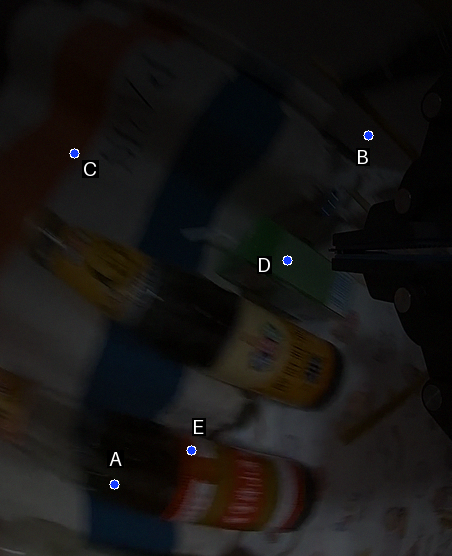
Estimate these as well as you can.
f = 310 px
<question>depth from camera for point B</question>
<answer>Around 0.327 m</answer>
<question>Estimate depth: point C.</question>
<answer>Around 0.247 m</answer>
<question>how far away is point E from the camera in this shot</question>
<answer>Around 0.168 m</answer>
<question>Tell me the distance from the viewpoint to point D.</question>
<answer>Around 0.244 m</answer>
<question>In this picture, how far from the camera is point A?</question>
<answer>Around 0.139 m</answer>
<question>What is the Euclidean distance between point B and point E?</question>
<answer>Around 0.379 m</answer>
